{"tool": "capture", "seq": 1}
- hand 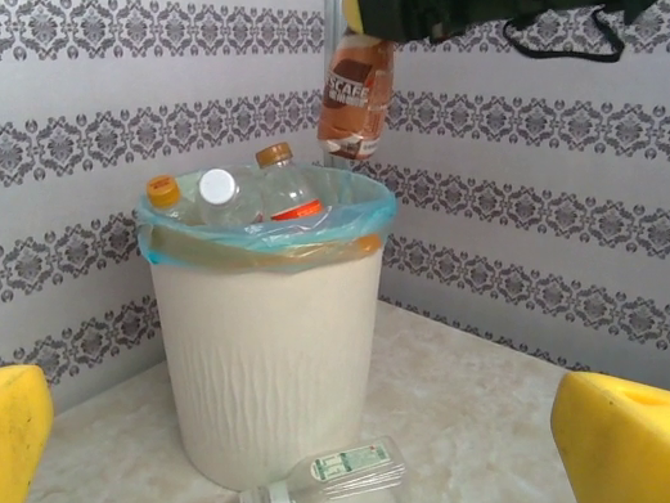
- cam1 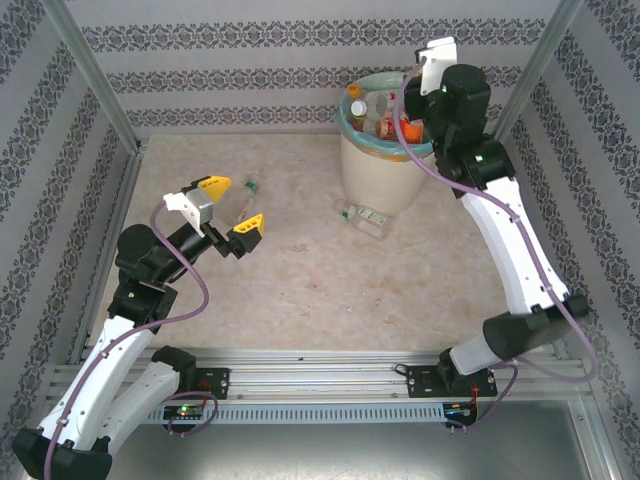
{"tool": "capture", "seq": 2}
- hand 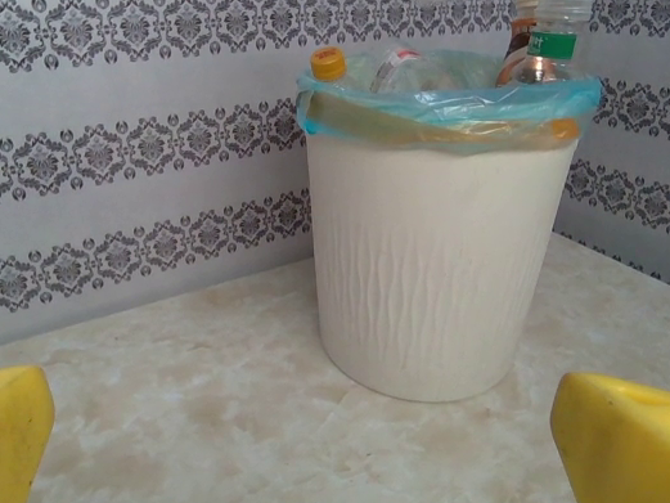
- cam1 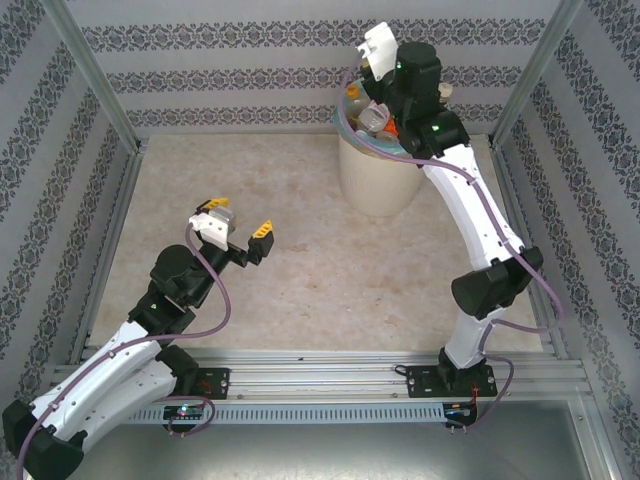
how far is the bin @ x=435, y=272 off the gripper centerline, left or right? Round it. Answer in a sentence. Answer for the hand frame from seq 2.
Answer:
Measured left/right from the fingertips, the bin @ x=435, y=272 sits 11 cm right.
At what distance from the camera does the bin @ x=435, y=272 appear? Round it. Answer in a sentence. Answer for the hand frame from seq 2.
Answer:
Seen from the camera, the bin @ x=435, y=272 lies at a depth of 42 cm.
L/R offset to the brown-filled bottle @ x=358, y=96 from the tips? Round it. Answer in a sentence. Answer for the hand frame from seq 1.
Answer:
With respect to the gripper tips, the lateral displacement of the brown-filled bottle @ x=358, y=96 is 5 cm right.
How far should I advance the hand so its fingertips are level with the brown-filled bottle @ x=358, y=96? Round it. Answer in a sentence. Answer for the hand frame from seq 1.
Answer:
Along the tool axis, the brown-filled bottle @ x=358, y=96 sits beyond the tool tip by 34 cm.
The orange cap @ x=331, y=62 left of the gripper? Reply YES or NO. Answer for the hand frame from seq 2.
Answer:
NO
